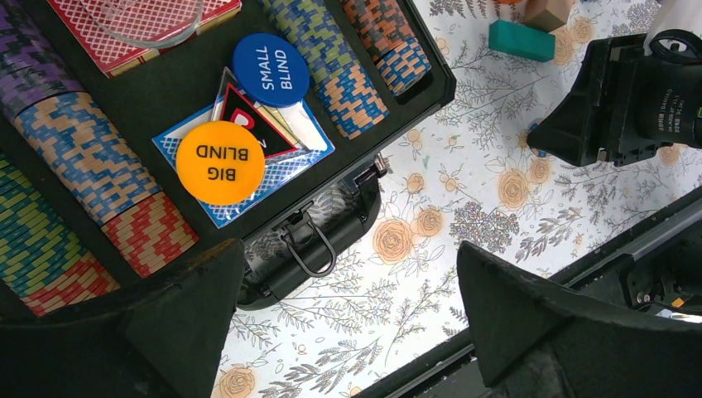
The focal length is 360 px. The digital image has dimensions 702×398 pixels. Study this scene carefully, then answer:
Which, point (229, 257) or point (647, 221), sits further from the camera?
point (647, 221)

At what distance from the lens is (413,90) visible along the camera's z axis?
0.279 m

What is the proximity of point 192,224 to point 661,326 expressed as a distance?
220 mm

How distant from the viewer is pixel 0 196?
0.586 ft

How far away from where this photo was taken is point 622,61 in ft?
0.860

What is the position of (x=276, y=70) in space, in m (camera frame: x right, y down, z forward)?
(-0.047, -0.081, 0.219)

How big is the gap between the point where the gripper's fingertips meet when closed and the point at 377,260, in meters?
0.175

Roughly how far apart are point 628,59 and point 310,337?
0.327 metres

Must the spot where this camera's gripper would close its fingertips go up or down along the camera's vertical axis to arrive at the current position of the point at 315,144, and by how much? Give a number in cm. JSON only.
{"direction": "up", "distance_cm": 5.7}

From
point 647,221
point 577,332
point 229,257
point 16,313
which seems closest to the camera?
point 577,332

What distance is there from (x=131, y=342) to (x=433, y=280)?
0.296 m

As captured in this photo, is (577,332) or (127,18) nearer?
(577,332)

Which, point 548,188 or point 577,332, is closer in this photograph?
point 577,332

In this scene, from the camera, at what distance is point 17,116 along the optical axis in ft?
0.588

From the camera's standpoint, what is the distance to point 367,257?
1.038 ft

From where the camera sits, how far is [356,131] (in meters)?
0.243

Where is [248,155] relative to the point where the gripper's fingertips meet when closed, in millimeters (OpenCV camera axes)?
(-59, -46, 59)

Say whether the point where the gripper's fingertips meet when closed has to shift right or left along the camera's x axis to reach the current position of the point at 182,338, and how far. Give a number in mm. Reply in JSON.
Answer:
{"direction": "left", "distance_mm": 44}

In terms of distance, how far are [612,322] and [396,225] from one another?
262mm

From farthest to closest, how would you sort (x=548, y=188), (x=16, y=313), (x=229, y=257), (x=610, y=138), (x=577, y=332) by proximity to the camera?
(x=548, y=188) → (x=610, y=138) → (x=16, y=313) → (x=229, y=257) → (x=577, y=332)

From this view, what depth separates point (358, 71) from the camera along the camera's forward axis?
23.8 cm

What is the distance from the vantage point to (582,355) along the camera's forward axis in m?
0.066

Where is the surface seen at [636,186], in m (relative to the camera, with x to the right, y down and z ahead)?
(0.350, -0.020, 0.435)

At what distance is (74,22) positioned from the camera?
0.627 ft

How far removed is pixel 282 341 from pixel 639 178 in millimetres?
462

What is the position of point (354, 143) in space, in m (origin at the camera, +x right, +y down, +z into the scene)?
(0.001, -0.042, 0.252)

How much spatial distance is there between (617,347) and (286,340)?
271mm
